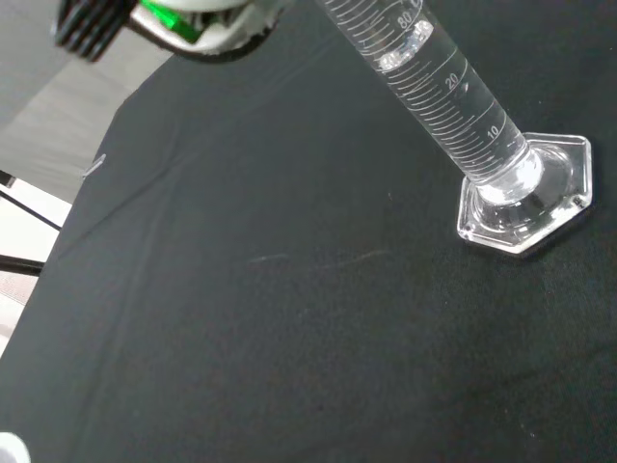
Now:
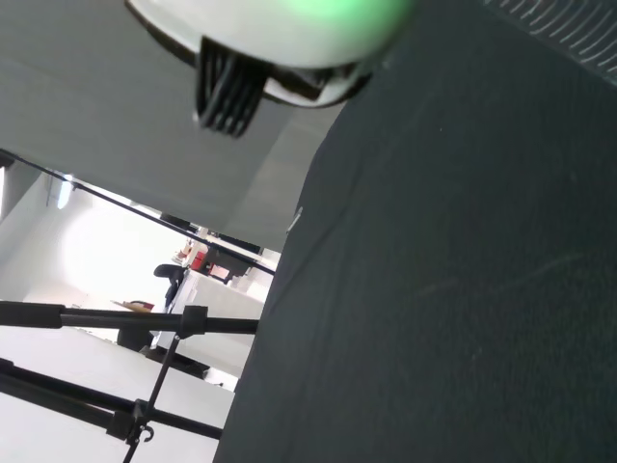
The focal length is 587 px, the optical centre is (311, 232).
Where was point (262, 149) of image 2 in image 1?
[41, 75]
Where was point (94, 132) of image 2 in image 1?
out of view
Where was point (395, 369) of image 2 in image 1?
[223, 320]
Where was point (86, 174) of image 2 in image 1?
out of view
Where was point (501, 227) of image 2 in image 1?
[329, 220]
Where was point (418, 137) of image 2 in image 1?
[253, 123]
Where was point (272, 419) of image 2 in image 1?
[69, 358]
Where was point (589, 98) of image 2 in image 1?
[407, 139]
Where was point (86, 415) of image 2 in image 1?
out of view
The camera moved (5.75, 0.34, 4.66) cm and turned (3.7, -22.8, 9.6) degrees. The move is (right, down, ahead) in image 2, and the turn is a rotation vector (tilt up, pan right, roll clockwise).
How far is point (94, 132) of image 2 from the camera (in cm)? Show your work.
In image 1: out of view, so can't triangulate
Depth by eye ≈ 206.7 cm
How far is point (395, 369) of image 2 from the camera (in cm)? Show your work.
In image 1: (223, 320)
Lens distortion: small
With the camera's turn undone = (223, 320) rotated by (-3.7, 22.8, -9.6) degrees = (480, 356)
Shift in x = 480 − 395 = 85 px
Pixels from centre = 480 − 311 = 169 px
Depth = (focal length × move right − pixels from centre × move ahead) / shift = (587 × 5.75 − 169 × 4.66) / 85 = (3375.25 − 787.54) / 85 = 2587.71 / 85 = 30.4 cm
